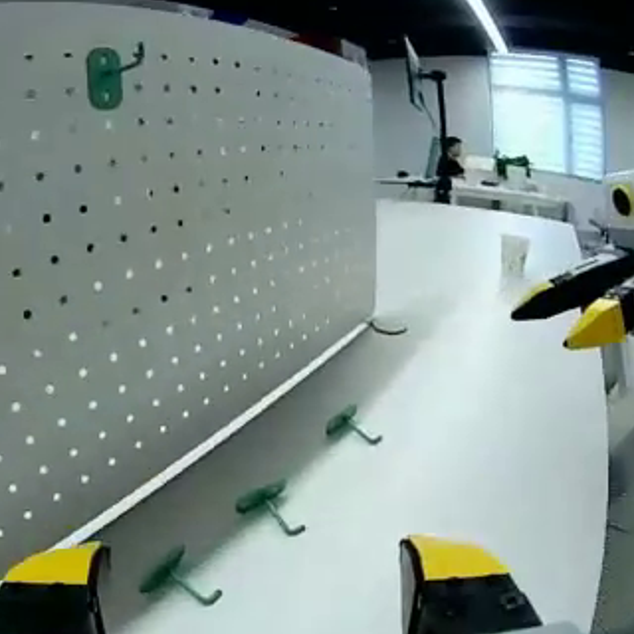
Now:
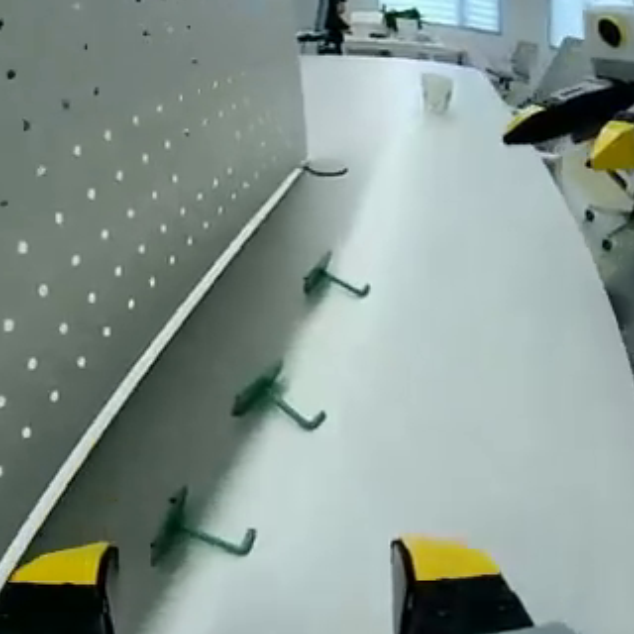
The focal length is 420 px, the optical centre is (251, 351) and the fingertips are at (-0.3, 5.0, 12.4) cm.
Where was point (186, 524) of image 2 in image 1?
[175, 574]
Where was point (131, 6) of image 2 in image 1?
[224, 184]
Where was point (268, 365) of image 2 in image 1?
[275, 482]
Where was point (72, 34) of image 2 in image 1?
[175, 207]
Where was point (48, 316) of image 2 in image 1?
[92, 423]
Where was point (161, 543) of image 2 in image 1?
[150, 583]
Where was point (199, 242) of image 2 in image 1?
[252, 379]
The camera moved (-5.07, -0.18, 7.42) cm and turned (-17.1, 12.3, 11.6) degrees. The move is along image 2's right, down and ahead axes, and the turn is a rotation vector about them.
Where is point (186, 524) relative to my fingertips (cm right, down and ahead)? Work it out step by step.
Match in image 1: (175, 574)
Lens distortion: too large to triangulate
Depth: about 20.1 cm
Right of the camera: about -3.3 cm
Down from the camera: about 8.9 cm
From the fingertips = (right, down, depth) - fingertips = (-3.3, 8.9, 20.1) - (-0.3, 5.0, 12.4) = (-3.0, 3.9, 7.7) cm
Is that point where the fingertips would close? no
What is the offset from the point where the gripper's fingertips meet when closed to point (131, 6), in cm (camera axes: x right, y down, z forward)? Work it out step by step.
Match in image 1: (224, 184)
Lens distortion: too large to triangulate
Depth: about 17.3 cm
Right of the camera: about -6.9 cm
Down from the camera: about -19.8 cm
From the fingertips = (right, down, depth) - fingertips = (-6.9, -19.8, 17.3) - (-0.3, 5.0, 12.4) = (-6.6, -24.8, 4.9) cm
Is that point where the fingertips would close? no
